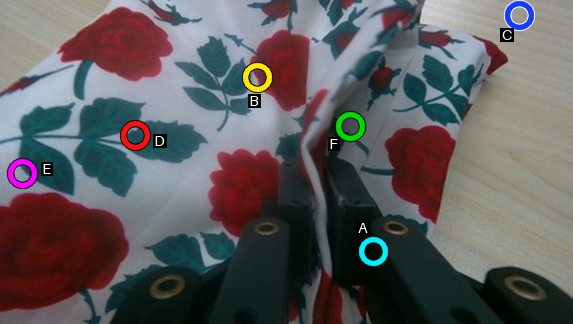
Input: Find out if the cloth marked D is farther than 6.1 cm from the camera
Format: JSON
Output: {"result": true}
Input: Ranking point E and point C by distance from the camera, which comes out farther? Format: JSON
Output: {"result": "point C"}
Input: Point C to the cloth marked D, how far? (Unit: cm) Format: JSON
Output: {"result_cm": 22.2}
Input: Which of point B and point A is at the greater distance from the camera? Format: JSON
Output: {"result": "point B"}
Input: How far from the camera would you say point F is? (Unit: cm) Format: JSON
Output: {"result_cm": 10.3}
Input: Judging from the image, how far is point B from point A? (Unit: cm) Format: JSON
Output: {"result_cm": 10.4}
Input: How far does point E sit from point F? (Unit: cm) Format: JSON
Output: {"result_cm": 10.7}
